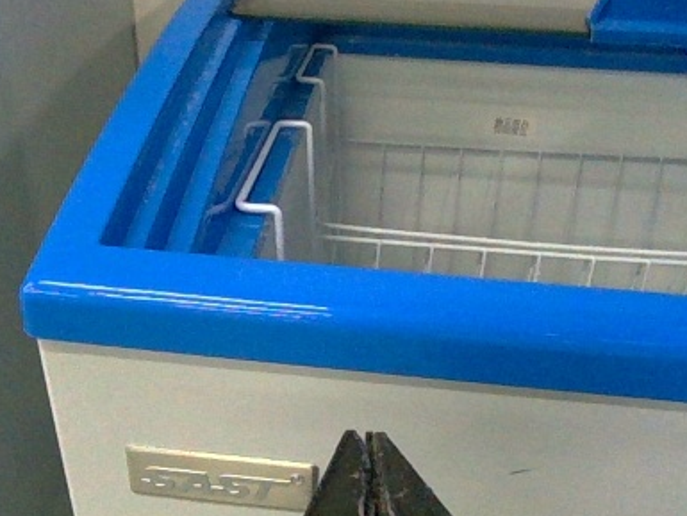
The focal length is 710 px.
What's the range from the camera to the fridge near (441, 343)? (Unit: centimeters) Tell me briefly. 21.9 cm.
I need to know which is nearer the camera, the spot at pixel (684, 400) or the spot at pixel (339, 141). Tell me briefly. It's the spot at pixel (684, 400).
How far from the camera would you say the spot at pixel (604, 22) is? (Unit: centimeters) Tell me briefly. It's 39.4 cm away.
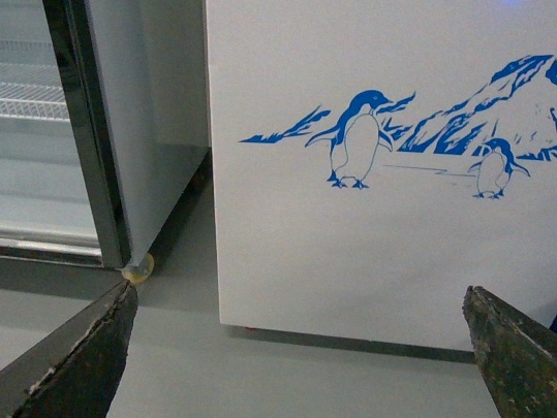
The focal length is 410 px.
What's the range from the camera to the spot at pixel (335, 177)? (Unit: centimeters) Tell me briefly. 49.4 cm.
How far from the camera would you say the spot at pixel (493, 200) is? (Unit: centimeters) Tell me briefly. It's 49.0 cm away.
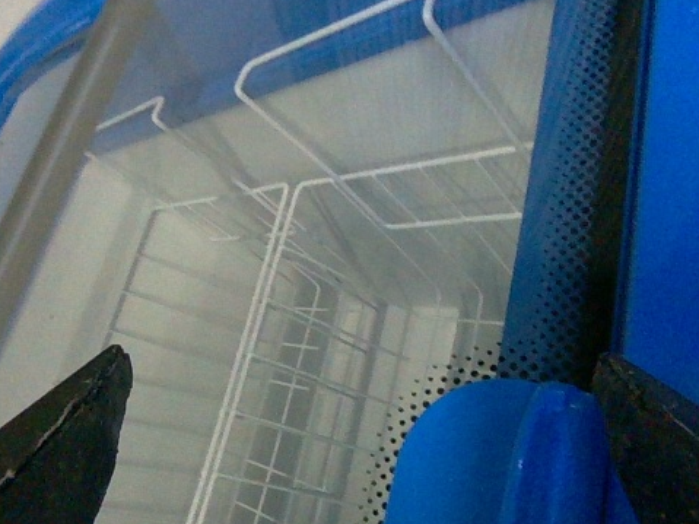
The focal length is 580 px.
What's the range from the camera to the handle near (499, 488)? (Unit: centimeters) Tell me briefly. 10.2 cm.
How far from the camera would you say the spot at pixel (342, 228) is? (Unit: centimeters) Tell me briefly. It's 50.1 cm away.
